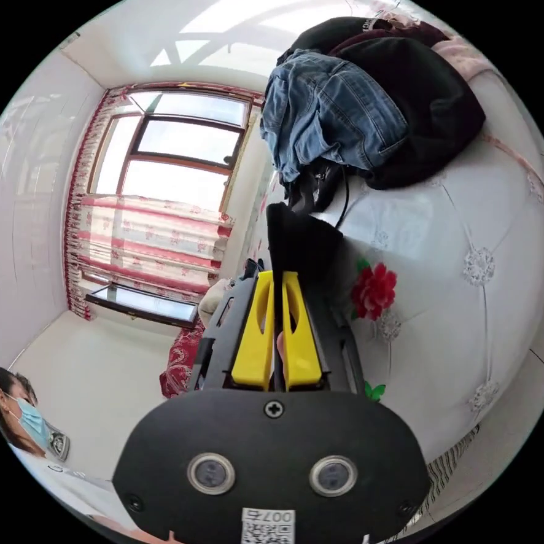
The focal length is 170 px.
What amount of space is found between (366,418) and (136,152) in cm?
273.7

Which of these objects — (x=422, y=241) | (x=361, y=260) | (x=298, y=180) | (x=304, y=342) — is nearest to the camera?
(x=304, y=342)

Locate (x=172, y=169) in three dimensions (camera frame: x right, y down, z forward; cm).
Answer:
(-117.6, -122.6, 165.1)

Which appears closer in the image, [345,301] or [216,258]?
[345,301]

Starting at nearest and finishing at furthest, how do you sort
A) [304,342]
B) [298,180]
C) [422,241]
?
1. [304,342]
2. [422,241]
3. [298,180]

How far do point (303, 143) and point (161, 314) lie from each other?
1.795m

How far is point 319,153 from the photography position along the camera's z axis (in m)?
0.236

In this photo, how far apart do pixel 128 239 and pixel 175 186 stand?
81.6cm

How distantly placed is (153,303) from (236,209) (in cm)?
150.4

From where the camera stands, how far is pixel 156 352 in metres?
1.689

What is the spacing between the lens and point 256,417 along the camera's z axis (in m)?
0.041

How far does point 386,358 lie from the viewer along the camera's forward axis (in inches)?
5.82

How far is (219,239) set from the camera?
1.699 metres

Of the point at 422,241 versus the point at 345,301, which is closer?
the point at 422,241

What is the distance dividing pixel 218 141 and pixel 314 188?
6.643ft

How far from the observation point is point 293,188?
47.6cm

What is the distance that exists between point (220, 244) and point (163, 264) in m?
0.673

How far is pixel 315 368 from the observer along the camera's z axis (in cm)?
6.1

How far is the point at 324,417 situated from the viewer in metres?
0.040

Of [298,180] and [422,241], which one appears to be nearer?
[422,241]

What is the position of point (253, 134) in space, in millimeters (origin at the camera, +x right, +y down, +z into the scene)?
(-192, -1496, 1535)

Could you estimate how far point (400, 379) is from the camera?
0.399ft

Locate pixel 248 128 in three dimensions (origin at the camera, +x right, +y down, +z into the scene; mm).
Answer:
(-246, -1573, 1507)
